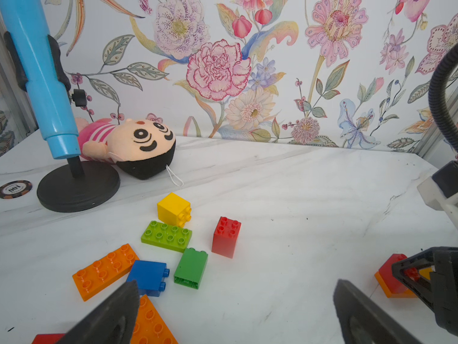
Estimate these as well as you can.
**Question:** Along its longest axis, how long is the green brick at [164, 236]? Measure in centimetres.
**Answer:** 6.3 centimetres

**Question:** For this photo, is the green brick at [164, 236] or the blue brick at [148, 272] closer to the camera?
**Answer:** The blue brick

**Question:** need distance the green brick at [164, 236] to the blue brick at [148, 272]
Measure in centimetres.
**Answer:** 5.6 centimetres

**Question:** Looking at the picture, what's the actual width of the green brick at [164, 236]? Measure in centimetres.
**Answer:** 3.2 centimetres

